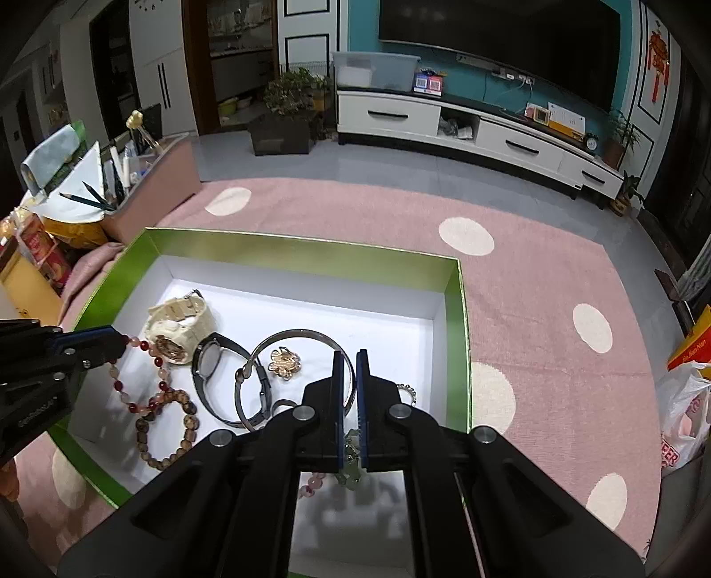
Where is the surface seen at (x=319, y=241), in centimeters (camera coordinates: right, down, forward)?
(-2.2, -3.2, 18.4)

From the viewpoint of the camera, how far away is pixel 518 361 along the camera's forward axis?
0.660 ft

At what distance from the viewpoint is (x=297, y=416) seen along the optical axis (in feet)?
0.252

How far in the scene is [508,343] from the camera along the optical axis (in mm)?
213

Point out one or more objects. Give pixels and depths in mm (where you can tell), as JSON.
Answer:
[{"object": "brown bead bracelet", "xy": [165, 427]}, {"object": "silver bangle", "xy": [293, 332]}, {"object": "gold brooch", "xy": [285, 363], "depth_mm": 187}]

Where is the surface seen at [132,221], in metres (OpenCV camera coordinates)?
(-0.302, -0.093, 0.278)

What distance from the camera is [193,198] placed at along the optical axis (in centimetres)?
36.8

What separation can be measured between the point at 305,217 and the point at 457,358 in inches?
9.83

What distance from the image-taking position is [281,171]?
4.451 feet

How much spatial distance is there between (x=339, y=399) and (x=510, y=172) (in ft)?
6.091

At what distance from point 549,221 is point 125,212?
5.445 ft

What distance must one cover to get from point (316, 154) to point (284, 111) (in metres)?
0.421

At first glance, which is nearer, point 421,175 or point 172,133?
point 421,175

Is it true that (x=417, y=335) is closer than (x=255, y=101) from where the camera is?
Yes

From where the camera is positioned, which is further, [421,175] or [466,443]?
[421,175]

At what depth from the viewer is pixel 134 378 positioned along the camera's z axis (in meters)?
0.178

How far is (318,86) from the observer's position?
4.539 ft

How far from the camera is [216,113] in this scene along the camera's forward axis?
2.020 meters
